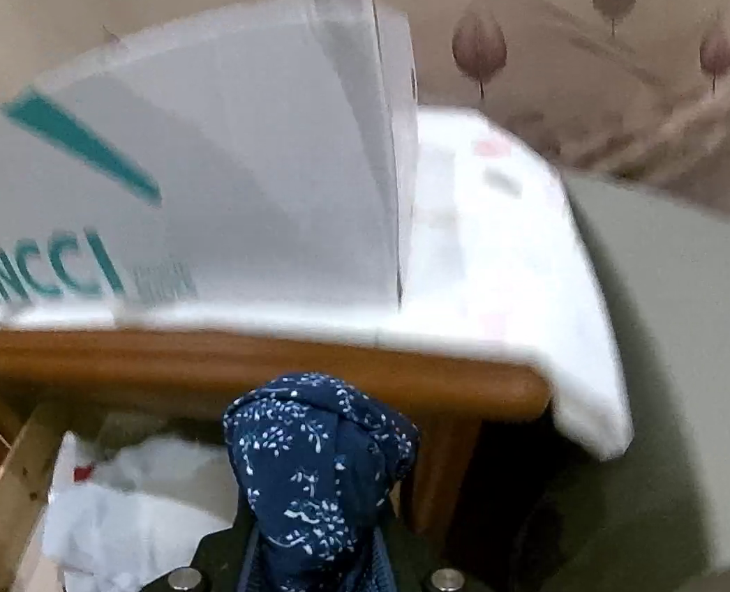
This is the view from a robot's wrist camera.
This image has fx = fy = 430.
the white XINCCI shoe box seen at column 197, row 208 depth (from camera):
14.7 centimetres
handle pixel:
not in this picture
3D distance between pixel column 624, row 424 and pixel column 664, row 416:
3.0 centimetres
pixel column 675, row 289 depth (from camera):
23.1 centimetres
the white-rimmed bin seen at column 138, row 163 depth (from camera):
not in the image
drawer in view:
yes
